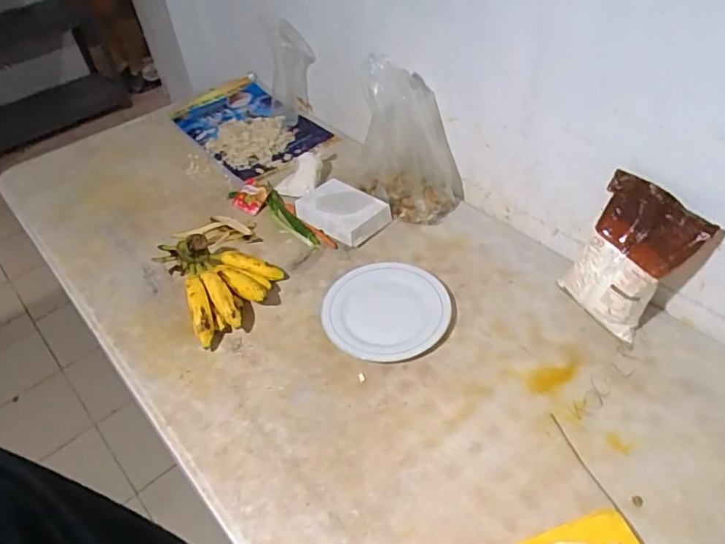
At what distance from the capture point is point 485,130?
41.11 inches

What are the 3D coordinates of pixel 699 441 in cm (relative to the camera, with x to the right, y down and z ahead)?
(45.3, 22.8, 71.6)

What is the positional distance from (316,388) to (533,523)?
36.9 cm

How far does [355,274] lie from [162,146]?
0.70 metres

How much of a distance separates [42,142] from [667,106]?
8.570 ft

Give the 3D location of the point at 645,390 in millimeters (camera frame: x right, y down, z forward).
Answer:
(435, 182, 822)

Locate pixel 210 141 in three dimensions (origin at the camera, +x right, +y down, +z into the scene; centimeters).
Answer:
(-38.1, -32.7, 136.6)

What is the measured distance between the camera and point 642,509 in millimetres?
694

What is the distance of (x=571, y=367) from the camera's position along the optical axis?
0.87 meters

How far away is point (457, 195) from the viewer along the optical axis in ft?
3.95

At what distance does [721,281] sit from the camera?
32.11 inches

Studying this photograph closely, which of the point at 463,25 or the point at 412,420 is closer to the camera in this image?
the point at 412,420

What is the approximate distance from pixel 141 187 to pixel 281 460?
0.75 metres

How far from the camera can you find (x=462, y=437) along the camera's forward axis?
79.4 centimetres

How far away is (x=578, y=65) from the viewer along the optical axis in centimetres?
82.6

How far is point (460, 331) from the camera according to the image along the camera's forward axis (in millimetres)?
931

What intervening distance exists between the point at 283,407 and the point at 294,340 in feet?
0.43

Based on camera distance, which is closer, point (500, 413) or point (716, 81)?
point (716, 81)

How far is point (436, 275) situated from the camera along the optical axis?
1020 mm

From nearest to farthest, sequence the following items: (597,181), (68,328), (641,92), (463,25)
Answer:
(641,92) → (597,181) → (463,25) → (68,328)

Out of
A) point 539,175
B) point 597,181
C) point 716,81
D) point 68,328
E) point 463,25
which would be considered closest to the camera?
point 716,81

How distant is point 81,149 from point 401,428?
3.708ft

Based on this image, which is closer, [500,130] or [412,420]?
[412,420]
